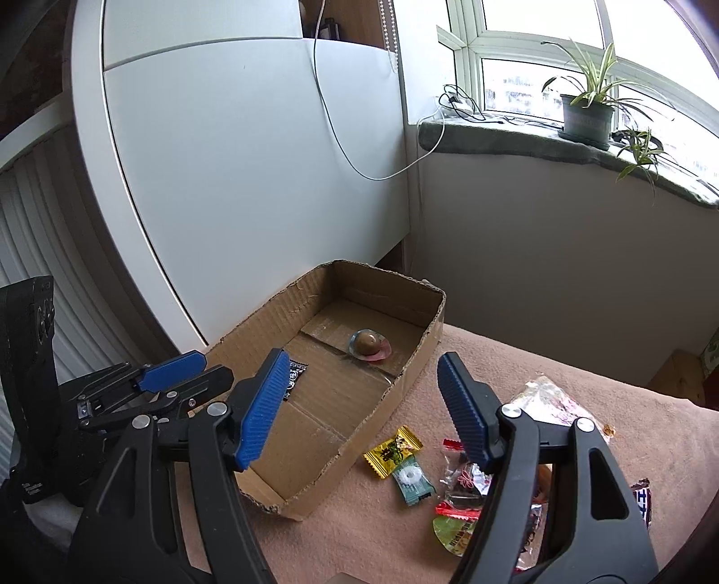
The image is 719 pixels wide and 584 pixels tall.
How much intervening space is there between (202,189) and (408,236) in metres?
0.632

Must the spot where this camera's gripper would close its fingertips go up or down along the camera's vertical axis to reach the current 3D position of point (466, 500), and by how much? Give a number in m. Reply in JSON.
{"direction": "down", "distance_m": 0.118}

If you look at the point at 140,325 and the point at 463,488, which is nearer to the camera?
the point at 463,488

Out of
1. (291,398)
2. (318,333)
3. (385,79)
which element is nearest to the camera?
(291,398)

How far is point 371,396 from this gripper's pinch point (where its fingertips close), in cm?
15.0

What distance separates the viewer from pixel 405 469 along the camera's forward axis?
7.71 inches

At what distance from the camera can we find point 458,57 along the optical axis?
90.7 centimetres

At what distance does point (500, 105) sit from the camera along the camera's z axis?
1.019 meters

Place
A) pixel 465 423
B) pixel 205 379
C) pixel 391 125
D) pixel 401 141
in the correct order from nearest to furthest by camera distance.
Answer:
pixel 465 423 < pixel 205 379 < pixel 391 125 < pixel 401 141

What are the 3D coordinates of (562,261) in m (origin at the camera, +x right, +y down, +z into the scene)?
(0.501, -0.055, 0.556)

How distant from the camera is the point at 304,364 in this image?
0.298 m

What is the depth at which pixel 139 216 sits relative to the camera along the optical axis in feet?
0.754

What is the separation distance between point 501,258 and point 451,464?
1.966 feet

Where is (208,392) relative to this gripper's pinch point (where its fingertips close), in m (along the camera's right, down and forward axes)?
(-0.096, 0.031, 0.014)

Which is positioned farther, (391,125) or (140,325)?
(391,125)

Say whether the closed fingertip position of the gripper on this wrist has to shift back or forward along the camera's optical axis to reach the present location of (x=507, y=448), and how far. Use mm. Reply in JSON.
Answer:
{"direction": "back", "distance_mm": 69}

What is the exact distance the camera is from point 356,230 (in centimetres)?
58.9

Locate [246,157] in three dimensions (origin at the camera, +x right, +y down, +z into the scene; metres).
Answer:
(-0.156, -0.172, 0.327)

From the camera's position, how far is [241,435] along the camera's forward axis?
6.6cm

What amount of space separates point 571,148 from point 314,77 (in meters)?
0.535

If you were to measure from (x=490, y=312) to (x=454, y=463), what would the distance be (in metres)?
0.662

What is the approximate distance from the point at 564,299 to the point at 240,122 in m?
0.807

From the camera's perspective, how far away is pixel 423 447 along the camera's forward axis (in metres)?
0.213

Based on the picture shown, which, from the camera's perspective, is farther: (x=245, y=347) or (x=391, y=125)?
(x=391, y=125)

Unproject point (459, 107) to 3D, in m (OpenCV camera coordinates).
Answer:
(0.329, -0.588, 0.747)

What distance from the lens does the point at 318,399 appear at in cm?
26.3

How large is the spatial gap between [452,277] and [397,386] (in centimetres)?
64.5
